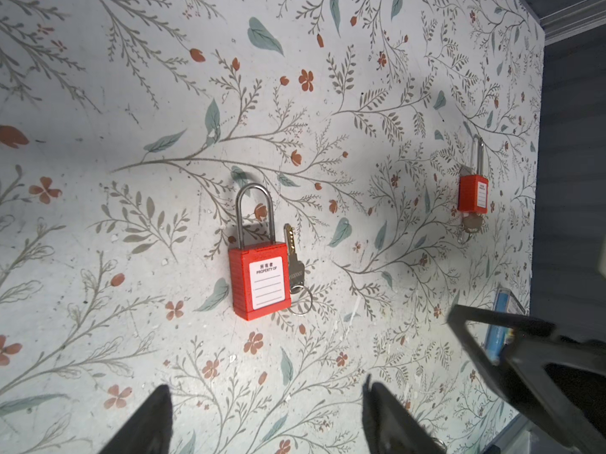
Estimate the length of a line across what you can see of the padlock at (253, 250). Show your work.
Actual span: about 4.1 cm
Opposite edges: (229, 253), (287, 248)
Span in pixels = sqrt((287 - 229)^2 + (253 - 248)^2) = 58 px
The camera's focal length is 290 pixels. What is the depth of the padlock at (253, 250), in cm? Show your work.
Distance = focal length * actual span / span in pixels = 290 * 4.1 / 58 = 20.5 cm
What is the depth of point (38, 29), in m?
0.14
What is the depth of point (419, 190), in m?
0.34
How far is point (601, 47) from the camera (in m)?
0.54
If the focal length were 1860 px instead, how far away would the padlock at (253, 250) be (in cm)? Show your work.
Distance = focal length * actual span / span in pixels = 1860 * 4.1 / 58 = 131.5 cm
